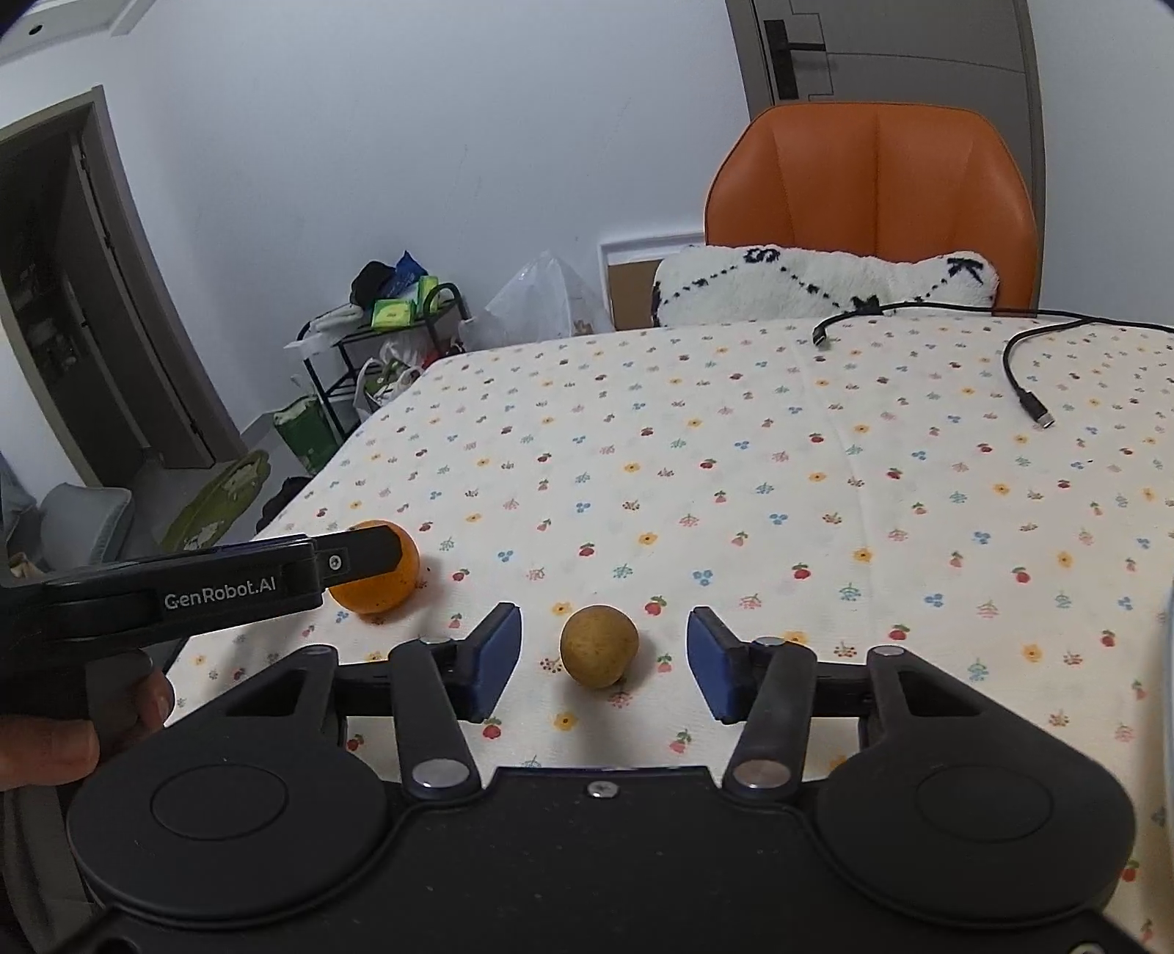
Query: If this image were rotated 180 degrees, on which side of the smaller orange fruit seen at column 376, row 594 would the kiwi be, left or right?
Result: left
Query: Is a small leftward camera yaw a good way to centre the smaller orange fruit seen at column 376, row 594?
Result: yes
